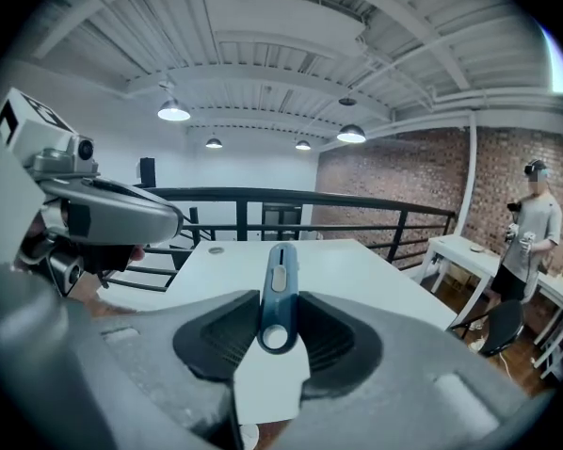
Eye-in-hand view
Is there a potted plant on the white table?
No, there is no potted plant on the table.

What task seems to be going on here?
Holding up a blue tool with a gripper

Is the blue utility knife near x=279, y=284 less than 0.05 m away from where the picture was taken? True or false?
false

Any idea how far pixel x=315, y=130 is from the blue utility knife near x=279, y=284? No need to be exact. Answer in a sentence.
Measured point to point, pixel x=315, y=130 and the blue utility knife near x=279, y=284 are 5.2 m apart.

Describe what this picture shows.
A gripper holds a blue handheld tool over a white table beside a dark railing, in a room with brick and white walls, hanging lamps, another robotic device on the left and a person wearing a headset on the right.

